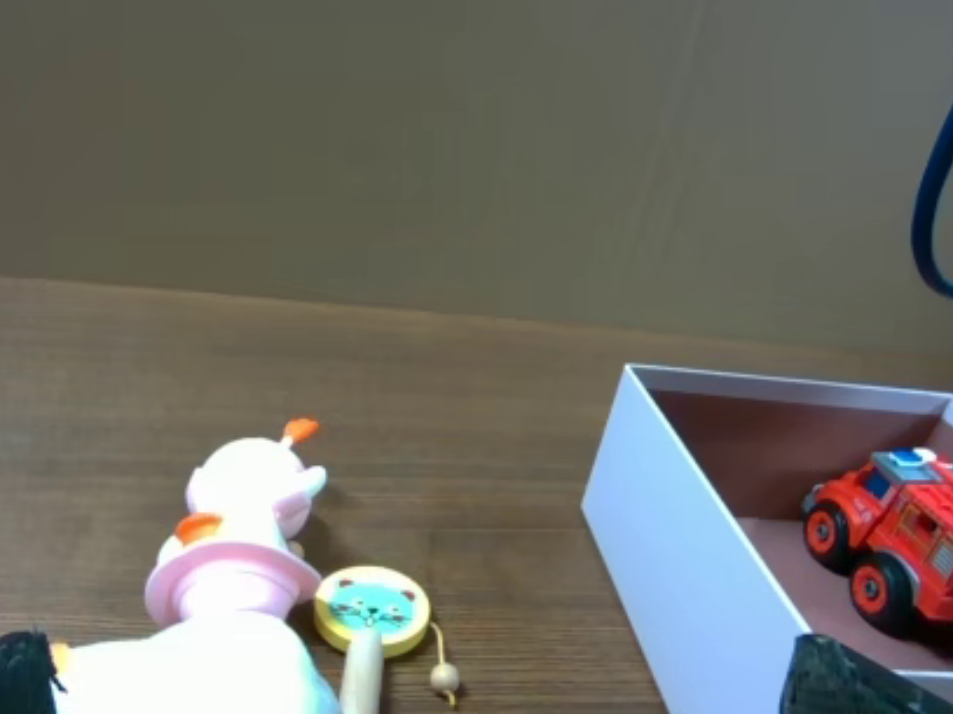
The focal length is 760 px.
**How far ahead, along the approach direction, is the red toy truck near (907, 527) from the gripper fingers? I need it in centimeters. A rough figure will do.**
~22 cm.

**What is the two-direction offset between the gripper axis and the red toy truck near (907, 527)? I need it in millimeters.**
Right 230 mm and down 139 mm.

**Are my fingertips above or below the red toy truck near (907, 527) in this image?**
Below.

